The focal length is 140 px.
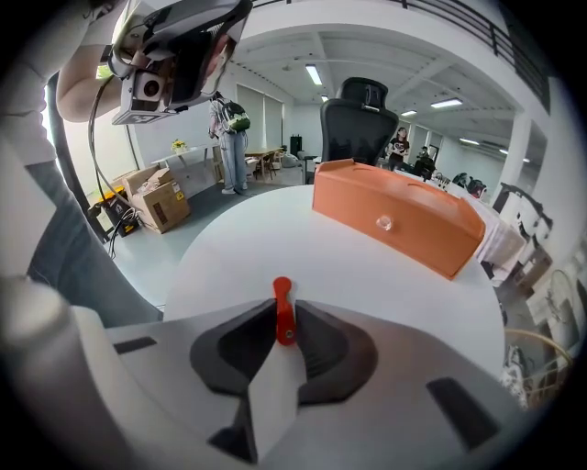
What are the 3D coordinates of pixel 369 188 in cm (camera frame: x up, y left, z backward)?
(5.7, -10.0, -15.1)

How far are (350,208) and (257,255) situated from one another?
0.459ft

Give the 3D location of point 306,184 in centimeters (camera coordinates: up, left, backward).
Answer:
(44.6, -16.7, -116.8)

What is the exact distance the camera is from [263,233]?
19.3 cm

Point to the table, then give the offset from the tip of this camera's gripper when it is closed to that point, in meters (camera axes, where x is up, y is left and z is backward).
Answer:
(230, 247), offset (0.037, 0.067, -0.065)

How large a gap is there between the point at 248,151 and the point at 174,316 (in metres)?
3.67

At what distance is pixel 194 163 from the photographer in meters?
1.95

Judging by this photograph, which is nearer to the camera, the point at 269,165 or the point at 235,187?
the point at 235,187

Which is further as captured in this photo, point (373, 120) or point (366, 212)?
point (373, 120)

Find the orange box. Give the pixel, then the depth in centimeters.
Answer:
[394,215], 13.8 centimeters

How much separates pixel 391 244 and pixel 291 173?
14.686 ft

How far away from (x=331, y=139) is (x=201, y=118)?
259.6 cm

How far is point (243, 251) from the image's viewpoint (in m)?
0.16

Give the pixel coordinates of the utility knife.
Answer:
[281,302]

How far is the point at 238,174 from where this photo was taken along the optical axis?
6.800 ft

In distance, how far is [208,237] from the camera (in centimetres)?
19.0

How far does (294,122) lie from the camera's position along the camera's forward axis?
476.9cm

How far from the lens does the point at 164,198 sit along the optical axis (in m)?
1.24

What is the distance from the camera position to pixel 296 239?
180mm

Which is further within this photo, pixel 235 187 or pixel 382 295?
pixel 235 187
